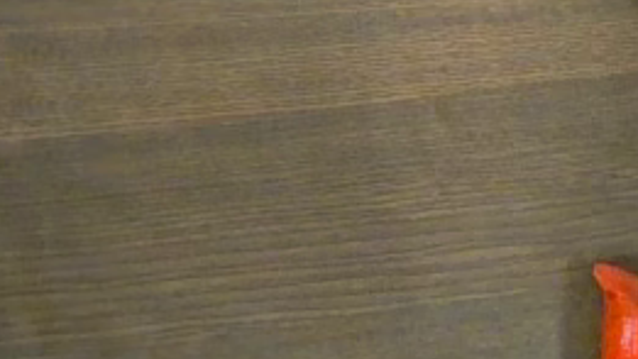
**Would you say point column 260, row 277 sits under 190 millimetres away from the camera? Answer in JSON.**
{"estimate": false}

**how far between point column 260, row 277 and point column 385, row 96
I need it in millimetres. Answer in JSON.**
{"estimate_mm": 111}

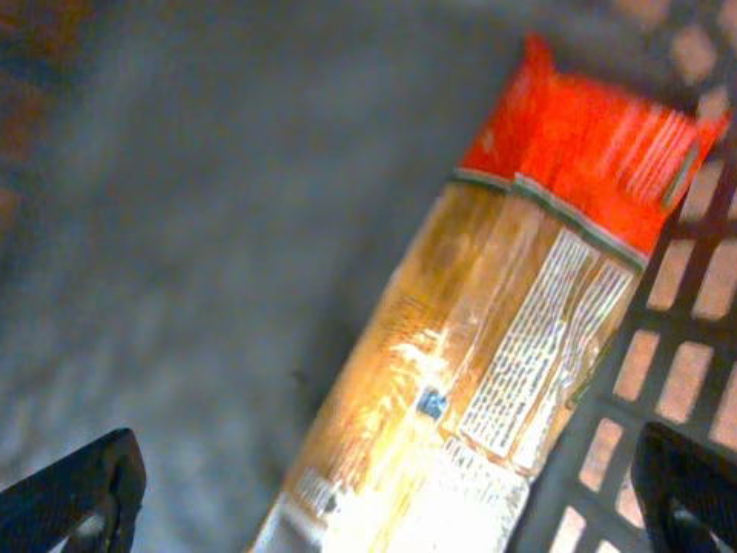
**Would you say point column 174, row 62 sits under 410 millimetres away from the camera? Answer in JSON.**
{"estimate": true}

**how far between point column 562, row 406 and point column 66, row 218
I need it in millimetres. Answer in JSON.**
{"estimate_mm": 198}

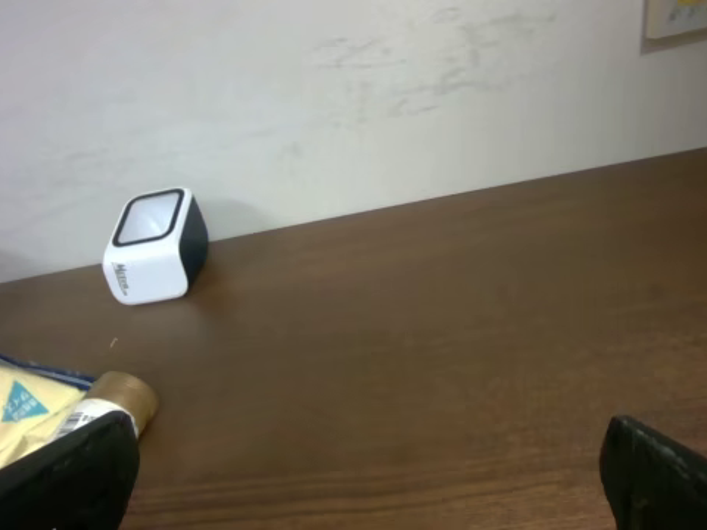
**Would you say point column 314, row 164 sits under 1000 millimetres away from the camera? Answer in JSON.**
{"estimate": true}

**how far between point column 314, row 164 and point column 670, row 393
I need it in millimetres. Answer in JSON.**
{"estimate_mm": 449}

